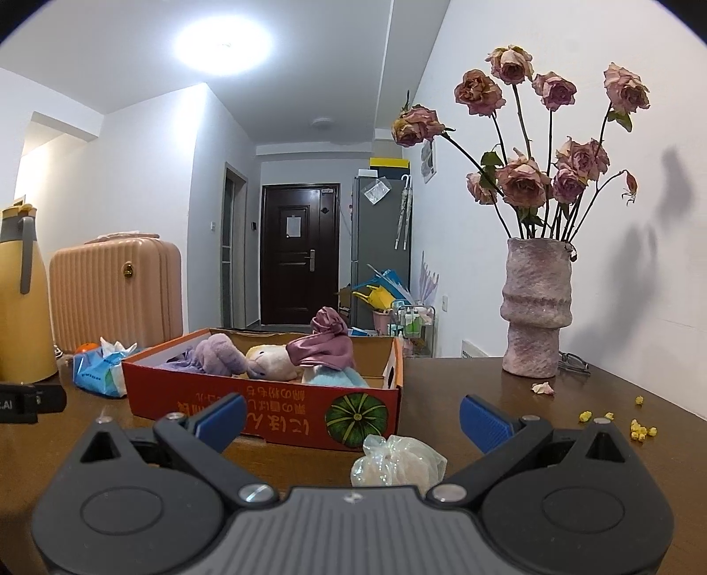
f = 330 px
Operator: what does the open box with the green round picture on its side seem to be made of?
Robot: it looks like it's made of cardboard.
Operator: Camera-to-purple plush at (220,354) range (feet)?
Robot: about 1.3 ft
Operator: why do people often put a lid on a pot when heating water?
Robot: it keeps the heat in so the water boils faster.
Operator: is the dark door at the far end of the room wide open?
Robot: no, it's shut
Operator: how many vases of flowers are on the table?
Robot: just one
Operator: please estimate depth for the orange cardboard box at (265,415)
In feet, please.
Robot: about 1.0 ft
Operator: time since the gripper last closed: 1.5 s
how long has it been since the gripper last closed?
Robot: 1.5 s
